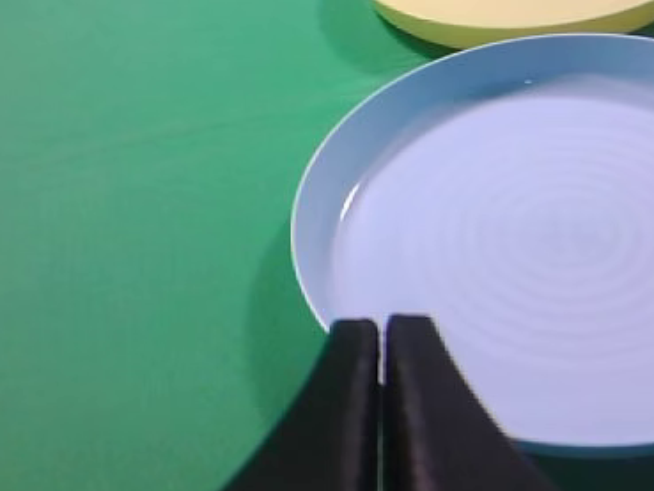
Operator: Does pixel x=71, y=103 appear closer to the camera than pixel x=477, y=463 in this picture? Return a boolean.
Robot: false
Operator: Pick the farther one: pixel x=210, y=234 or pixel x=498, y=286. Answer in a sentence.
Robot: Of pixel x=210, y=234 and pixel x=498, y=286, the more distant from the viewpoint is pixel x=210, y=234.
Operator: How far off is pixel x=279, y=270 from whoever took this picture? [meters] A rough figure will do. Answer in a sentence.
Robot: The z-distance from the camera to pixel x=279, y=270 is 0.33 m.
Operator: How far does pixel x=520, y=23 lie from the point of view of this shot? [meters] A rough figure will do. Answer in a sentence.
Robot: The camera is separated from pixel x=520, y=23 by 0.42 m.
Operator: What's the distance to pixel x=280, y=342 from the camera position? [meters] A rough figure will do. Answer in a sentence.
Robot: As far as I can tell, pixel x=280, y=342 is 0.31 m from the camera.
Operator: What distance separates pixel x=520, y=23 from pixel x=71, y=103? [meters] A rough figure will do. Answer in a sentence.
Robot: As the crow flies, pixel x=520, y=23 to pixel x=71, y=103 is 0.23 m.
